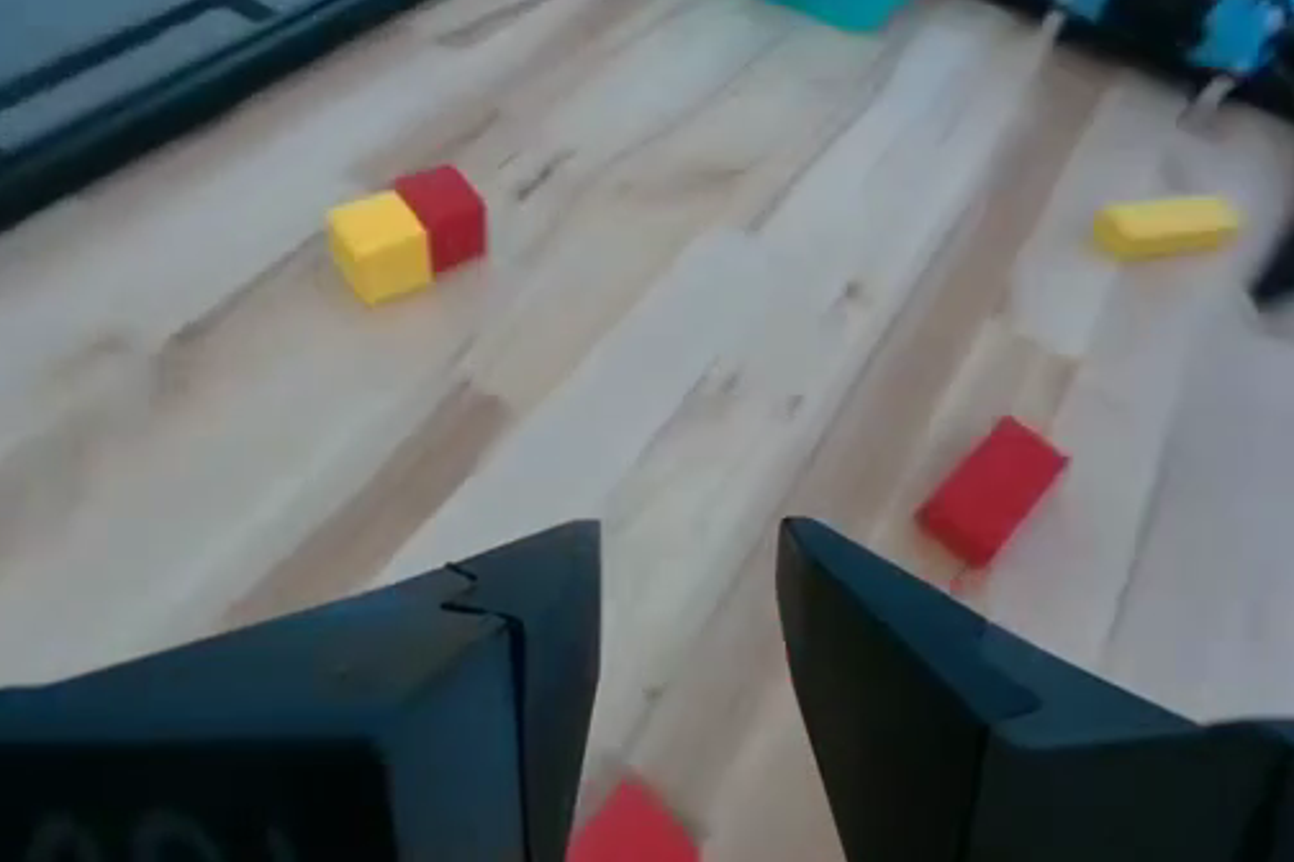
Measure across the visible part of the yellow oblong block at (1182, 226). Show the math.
Actual size ≈ 7.8 cm
Edges: (1094, 233), (1240, 222)
Size in pixels = √((1240 − 1094)² + (233 − 222)²) = 146 px
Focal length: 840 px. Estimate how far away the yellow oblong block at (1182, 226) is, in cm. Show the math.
Depth = focal length × actual size / size in pixels = 840 × 7.8 / 146 = 44.9 cm
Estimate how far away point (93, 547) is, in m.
0.272
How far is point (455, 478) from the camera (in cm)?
30.3
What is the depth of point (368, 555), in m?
0.282
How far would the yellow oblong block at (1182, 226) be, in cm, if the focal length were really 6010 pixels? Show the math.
Depth = focal length × actual size / size in pixels = 6010 × 7.8 / 146 = 321.1 cm
